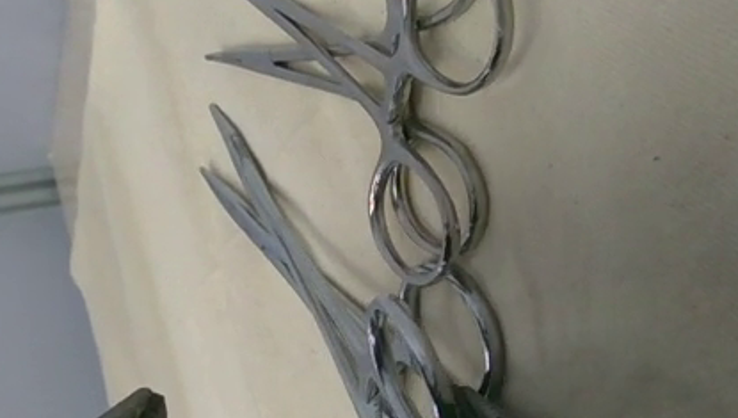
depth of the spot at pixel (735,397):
9.6 centimetres.
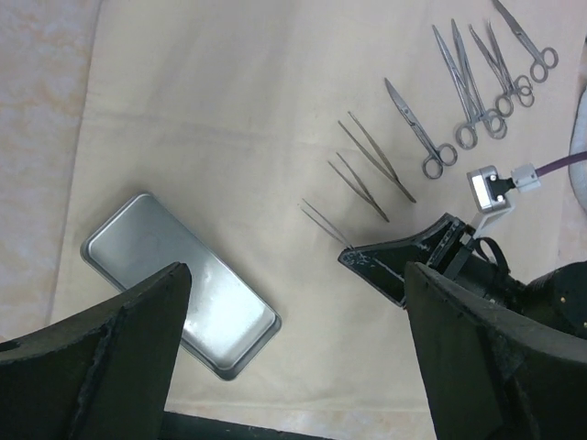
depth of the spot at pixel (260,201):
43.3 centimetres.
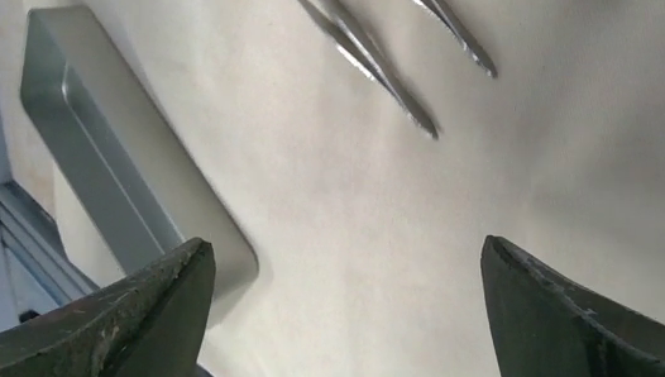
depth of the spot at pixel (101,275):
42.0 centimetres.
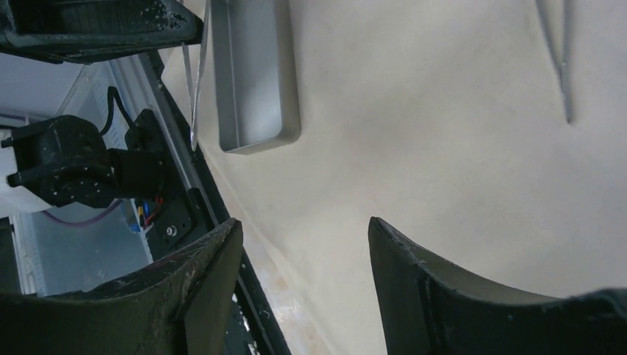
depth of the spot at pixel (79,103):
58.8 centimetres.
